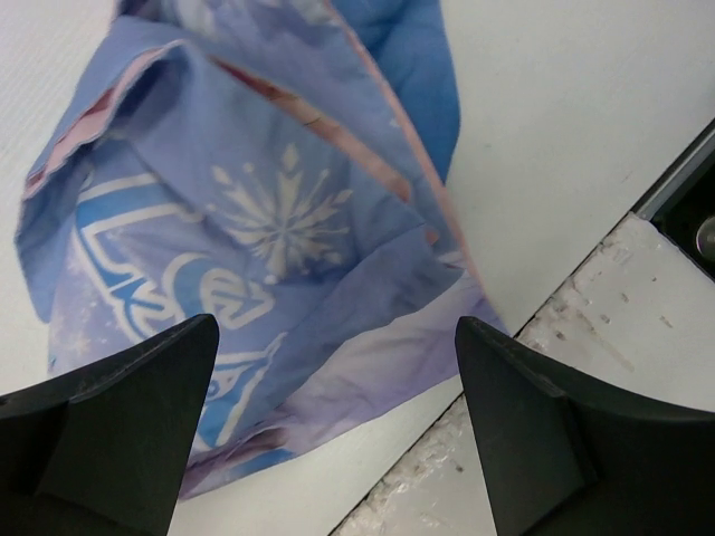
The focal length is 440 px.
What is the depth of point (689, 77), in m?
0.258
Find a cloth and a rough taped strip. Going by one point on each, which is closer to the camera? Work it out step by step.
Cloth: pixel (258, 223), depth ≈ 19.3 cm
Rough taped strip: pixel (552, 317), depth ≈ 27.5 cm
Compare the depths: 19.3 < 27.5
Closer: cloth
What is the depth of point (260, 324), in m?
0.246
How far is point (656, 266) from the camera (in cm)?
27.1
